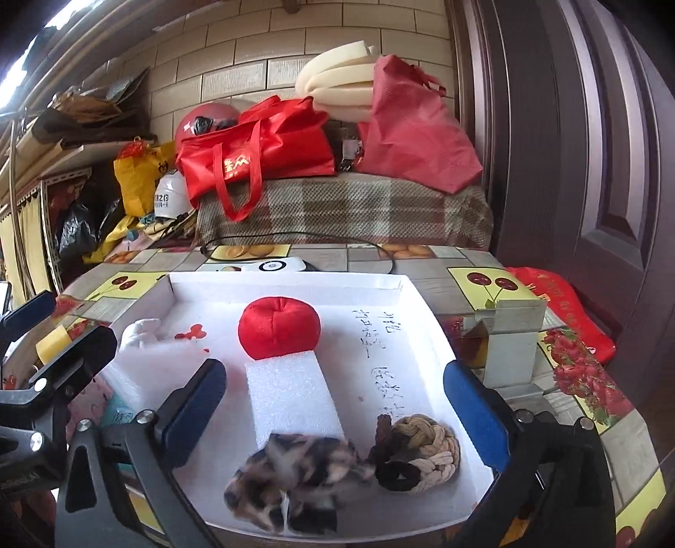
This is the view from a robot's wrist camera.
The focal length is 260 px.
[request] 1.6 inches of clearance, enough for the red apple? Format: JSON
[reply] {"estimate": false}
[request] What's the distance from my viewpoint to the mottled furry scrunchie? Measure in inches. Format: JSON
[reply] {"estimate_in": 3.4}
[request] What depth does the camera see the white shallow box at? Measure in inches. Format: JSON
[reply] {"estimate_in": 9.8}
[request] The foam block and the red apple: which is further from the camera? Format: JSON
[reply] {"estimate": "red apple"}
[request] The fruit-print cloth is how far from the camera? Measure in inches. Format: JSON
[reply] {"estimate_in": 15.2}
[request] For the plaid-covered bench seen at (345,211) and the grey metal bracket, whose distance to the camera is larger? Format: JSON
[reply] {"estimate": "plaid-covered bench"}
